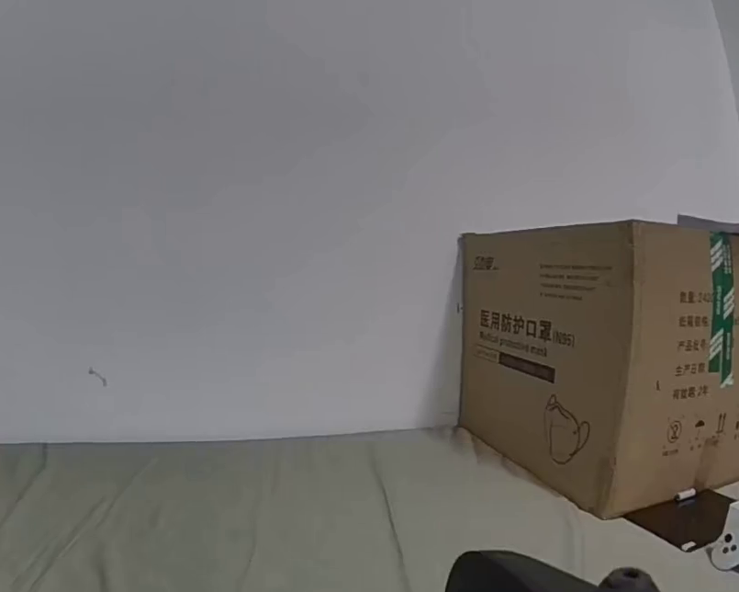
1. What's the range from the camera to the surface at x=128, y=1 (mm)? Tell me briefly.
Maybe 1077 millimetres.
2. What's the depth of the surface at x=95, y=465 in this frame (mm)? Tell me briefly.
About 934 millimetres.
3. Does the surface at x=253, y=94 lie farther from the camera than the surface at x=561, y=91? (yes/no)
no
4. depth of the surface at x=9, y=35
In mm, please. Tell me briefly.
Maybe 976 millimetres.
5. How far does the camera sit from the surface at x=232, y=180 (mm)? Tell me briefly.
Close to 1179 millimetres.
